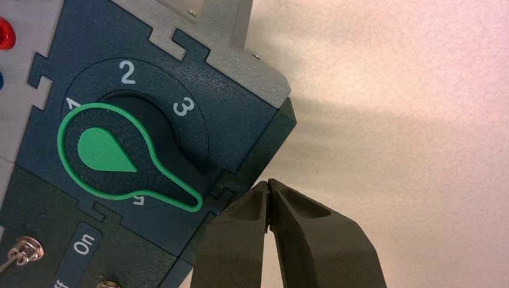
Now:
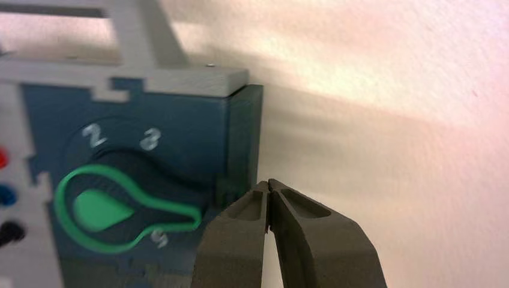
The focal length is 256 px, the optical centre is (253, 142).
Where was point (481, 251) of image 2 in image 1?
[455, 156]
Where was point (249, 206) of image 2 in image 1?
on the gripper
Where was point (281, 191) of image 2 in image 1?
on the gripper
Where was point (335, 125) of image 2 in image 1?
[282, 29]
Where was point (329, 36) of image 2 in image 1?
out of view
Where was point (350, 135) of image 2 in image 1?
[300, 38]
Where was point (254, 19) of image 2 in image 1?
out of view
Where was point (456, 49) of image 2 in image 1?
out of view
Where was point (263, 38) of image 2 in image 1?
out of view
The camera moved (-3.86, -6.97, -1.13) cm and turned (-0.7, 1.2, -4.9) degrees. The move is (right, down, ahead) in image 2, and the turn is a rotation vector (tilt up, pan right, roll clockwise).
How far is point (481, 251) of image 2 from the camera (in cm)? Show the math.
In image 1: (455, 156)
Lens distortion: small
With the camera's turn undone = (455, 156) rotated by (0.7, -1.2, 4.9) degrees = (444, 169)
Disparity in y = 169 − 251 = -82 px
Pixels from centre = 169 − 142 = 27 px
Depth = (focal length × move down − pixels from centre × move ahead) ÷ disparity = (256 × (-6.97) − 27 × (-1.13)) ÷ (-82) = (-1784.32 − (-30.51)) ÷ (-82) = -1753.81 ÷ (-82) = 21.4 cm
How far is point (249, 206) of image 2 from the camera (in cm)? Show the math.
In image 1: it moves with the camera, so can't triangulate
Estimated depth ≈ 9.8 cm
